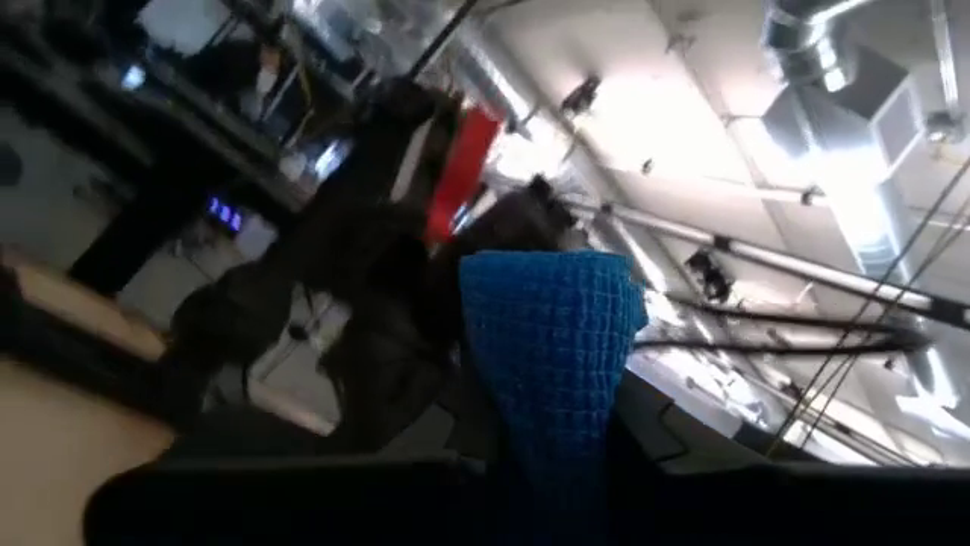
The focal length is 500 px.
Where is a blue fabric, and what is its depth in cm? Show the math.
Position in the image: (550, 302)
Opposite edges: (553, 254), (553, 517)
Size in the image = 517 − 254 = 263 px
Real size ≈ 4.1 cm
Depth = focal length × real size ÷ size in the image = 500 × 4.1 ÷ 263 = 7.8 cm
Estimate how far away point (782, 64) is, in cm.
239.2
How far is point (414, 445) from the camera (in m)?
0.06
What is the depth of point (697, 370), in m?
5.28
